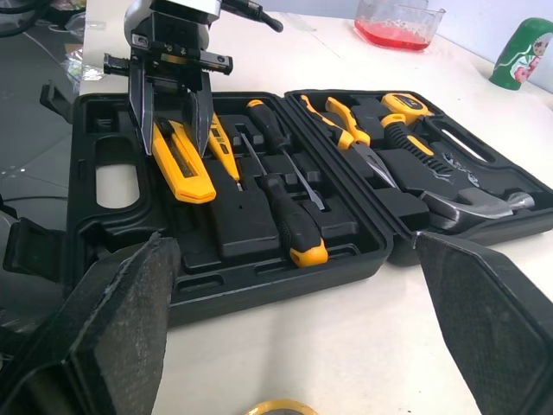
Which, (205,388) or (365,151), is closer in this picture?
(205,388)

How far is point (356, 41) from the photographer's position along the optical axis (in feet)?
2.230

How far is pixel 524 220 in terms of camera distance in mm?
261

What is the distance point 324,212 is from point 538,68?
682 mm

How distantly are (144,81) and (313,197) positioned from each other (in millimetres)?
144

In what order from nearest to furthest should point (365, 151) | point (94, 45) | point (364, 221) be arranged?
point (364, 221) → point (365, 151) → point (94, 45)

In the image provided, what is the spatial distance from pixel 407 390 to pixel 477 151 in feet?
0.910

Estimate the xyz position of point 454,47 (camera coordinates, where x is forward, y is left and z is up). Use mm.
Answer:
(783, -421, 376)

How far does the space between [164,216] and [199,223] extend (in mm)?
22

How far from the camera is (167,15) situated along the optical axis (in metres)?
0.221

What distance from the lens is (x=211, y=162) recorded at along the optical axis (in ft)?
0.846

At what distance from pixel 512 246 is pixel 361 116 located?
0.185 metres

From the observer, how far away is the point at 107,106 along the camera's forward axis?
28.8 cm

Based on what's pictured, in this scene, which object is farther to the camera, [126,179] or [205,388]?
[126,179]

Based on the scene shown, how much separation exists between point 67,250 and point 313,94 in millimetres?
290

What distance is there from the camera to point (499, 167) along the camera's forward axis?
325 millimetres

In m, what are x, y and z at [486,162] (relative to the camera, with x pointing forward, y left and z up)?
(0.322, -0.203, 0.044)

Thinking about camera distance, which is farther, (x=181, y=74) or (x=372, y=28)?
(x=372, y=28)

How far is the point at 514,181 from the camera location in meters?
0.314

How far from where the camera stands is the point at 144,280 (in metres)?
0.071

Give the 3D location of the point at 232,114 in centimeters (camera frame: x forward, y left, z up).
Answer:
(34.7, 4.3, 9.6)

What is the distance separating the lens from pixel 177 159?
22.8 centimetres

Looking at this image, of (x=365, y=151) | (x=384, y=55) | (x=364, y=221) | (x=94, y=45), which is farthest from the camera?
(x=384, y=55)
